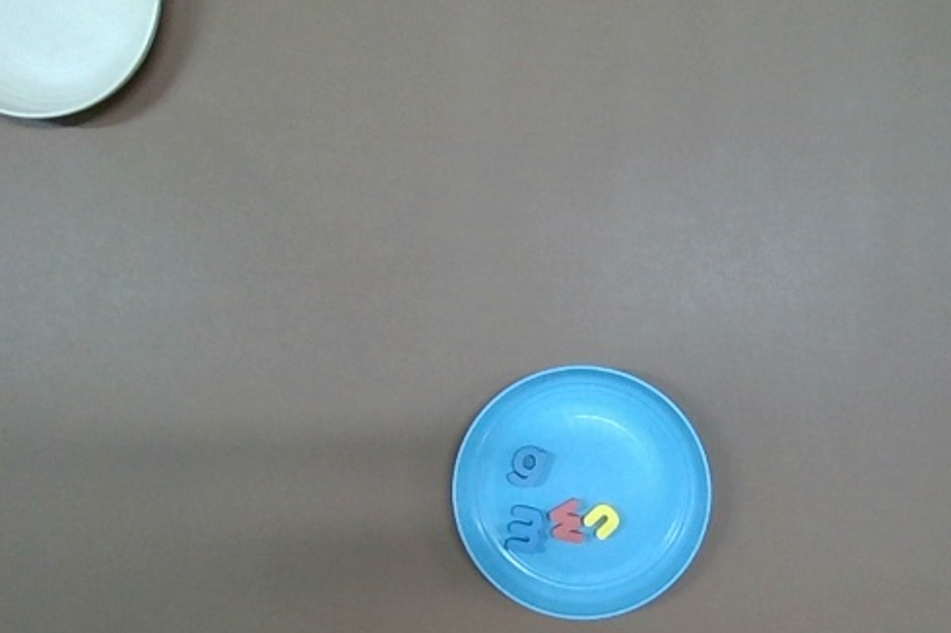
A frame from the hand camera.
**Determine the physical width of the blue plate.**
7.8 inches or so.

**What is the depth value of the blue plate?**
That's 23.1 inches.

